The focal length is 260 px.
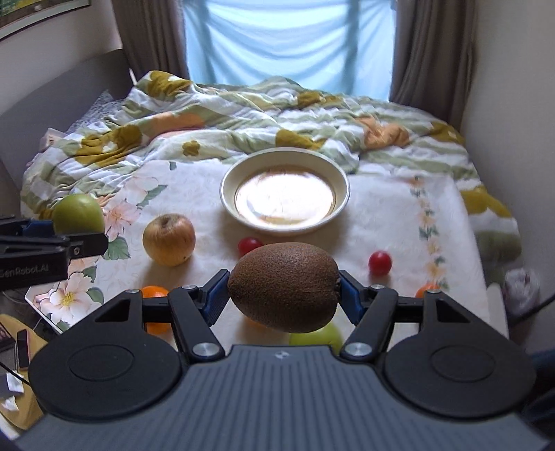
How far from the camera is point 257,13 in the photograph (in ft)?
3.856

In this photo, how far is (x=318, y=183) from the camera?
1.383 ft

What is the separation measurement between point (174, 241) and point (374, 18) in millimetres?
1513

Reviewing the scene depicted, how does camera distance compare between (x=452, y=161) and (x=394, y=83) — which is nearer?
(x=452, y=161)

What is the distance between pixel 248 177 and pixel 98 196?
2.113 feet

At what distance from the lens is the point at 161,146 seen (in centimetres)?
83.8

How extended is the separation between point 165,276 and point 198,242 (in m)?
0.069

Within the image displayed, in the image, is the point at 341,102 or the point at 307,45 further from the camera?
the point at 307,45

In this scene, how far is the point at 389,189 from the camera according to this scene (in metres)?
0.423

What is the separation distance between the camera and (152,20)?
3.507 feet

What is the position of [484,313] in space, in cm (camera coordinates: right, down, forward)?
(25.8, 12.7, 23.4)

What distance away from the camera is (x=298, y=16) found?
1155 millimetres

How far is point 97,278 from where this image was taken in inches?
11.84

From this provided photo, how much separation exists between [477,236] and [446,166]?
376 millimetres

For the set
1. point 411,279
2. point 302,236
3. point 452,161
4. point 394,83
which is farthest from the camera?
point 394,83

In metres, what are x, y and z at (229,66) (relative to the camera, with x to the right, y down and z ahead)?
(-0.329, -0.938, 1.438)

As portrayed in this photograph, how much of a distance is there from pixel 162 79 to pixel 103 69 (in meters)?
0.568

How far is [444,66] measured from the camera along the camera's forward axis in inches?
39.35

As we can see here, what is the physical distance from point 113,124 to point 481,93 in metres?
1.715

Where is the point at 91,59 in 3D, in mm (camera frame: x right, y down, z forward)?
(-1114, -905, 1002)

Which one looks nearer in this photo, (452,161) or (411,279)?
(411,279)

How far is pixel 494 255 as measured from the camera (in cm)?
44.9

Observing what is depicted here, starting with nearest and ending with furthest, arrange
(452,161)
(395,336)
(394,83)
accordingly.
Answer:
(395,336)
(452,161)
(394,83)
